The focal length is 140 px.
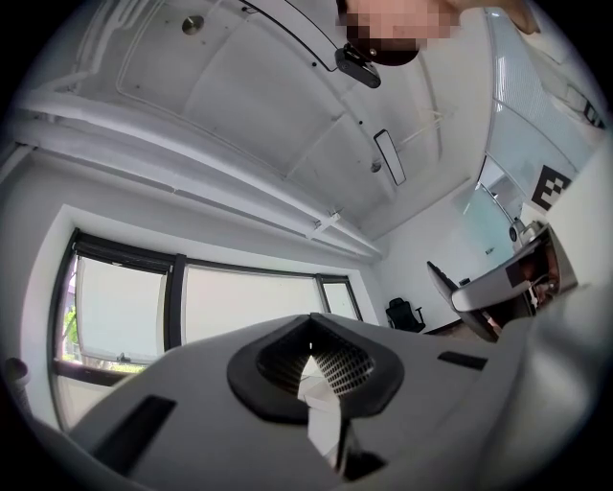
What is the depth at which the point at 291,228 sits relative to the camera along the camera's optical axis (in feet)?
4.400

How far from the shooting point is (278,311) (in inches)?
55.53

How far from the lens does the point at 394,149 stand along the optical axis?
1.605 m

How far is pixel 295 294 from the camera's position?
1692mm

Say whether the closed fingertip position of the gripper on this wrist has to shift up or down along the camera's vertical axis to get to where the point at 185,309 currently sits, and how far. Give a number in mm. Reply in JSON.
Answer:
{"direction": "down", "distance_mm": 414}

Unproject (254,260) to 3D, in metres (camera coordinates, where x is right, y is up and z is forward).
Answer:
(-0.477, -0.141, 1.261)

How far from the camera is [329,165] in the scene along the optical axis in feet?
7.326

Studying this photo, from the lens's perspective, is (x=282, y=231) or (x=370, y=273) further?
(x=370, y=273)

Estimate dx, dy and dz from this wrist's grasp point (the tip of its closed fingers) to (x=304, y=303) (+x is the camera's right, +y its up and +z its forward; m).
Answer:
(-0.044, -0.672, 1.603)

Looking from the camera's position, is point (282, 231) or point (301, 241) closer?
point (282, 231)

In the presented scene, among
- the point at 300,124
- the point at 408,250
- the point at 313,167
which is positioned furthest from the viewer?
the point at 408,250

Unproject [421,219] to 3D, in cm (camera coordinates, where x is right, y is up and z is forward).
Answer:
(256.1, 57.4, 271.5)

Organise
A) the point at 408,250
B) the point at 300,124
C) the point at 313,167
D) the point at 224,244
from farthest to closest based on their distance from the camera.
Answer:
1. the point at 408,250
2. the point at 313,167
3. the point at 300,124
4. the point at 224,244

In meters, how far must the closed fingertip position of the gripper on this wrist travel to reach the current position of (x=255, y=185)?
0.917

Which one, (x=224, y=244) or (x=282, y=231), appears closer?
(x=224, y=244)

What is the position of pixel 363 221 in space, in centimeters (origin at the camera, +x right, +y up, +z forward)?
(152.2, 64.3, 373.4)

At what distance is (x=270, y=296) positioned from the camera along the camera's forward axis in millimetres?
1437

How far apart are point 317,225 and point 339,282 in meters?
1.381

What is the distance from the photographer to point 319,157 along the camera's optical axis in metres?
2.066

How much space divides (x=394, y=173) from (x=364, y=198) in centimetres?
113.0

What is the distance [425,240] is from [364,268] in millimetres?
1486

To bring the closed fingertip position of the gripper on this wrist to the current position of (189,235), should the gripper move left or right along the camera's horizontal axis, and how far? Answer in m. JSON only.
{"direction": "left", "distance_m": 0.791}

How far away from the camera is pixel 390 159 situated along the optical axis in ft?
5.768

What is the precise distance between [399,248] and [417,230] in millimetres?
565

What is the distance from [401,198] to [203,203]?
3.895 m

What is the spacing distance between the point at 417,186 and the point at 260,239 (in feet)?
12.308

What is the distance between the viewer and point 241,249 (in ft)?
3.524
